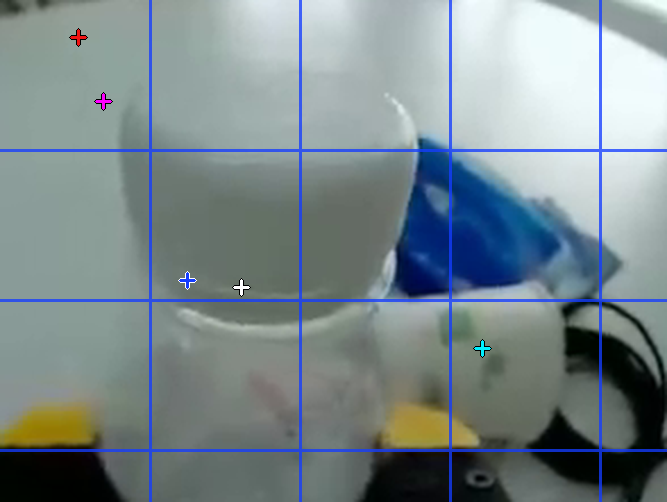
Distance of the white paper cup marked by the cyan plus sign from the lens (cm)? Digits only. 18.5
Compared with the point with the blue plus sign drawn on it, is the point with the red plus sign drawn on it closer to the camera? No
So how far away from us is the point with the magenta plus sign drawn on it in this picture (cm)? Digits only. 42.8
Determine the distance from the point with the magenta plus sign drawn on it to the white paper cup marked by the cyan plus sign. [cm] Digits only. 42.2
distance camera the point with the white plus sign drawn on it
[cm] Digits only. 6.3
